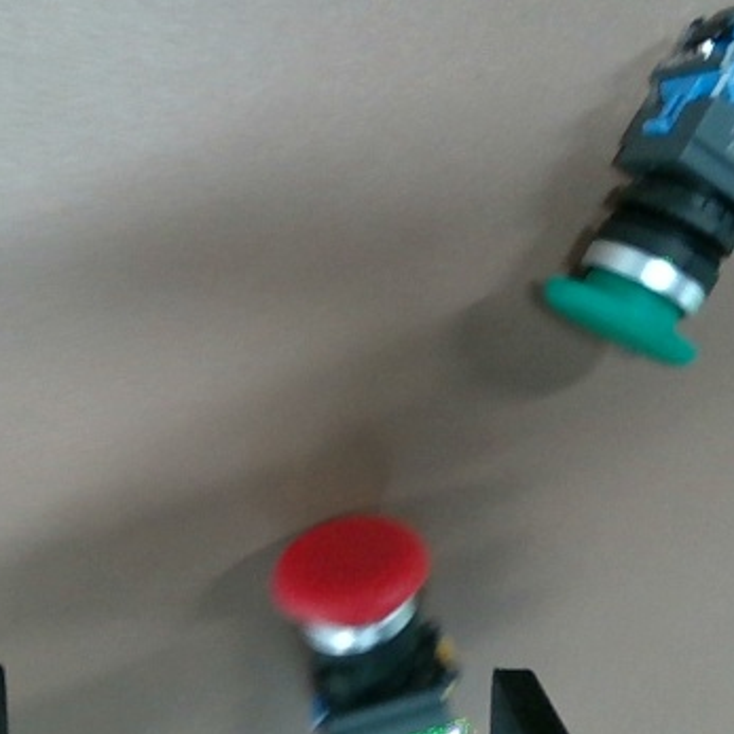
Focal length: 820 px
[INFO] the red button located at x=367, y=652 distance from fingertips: 4 centimeters
